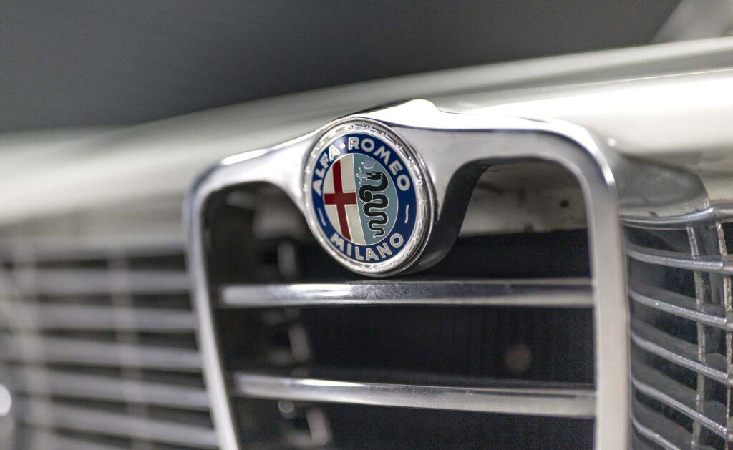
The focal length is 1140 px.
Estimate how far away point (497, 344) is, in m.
0.455
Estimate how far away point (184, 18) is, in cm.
52.4
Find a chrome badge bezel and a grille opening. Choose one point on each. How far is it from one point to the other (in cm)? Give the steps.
Chrome badge bezel: at (416, 183), depth ≈ 41.2 cm
Grille opening: at (483, 247), depth ≈ 44.8 cm
Gap in the image plane ≈ 3.7 cm
Depth gap = 44.8 − 41.2 = 3.6 cm
Total distance = √(gap in the image plane² + depth gap²) = √(3.7² + 3.6²) = 5.2 cm
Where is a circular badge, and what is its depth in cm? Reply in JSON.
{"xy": [366, 198], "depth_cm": 41.9}
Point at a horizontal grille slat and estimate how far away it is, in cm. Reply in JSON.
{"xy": [414, 293], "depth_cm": 43.2}
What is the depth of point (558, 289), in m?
0.413
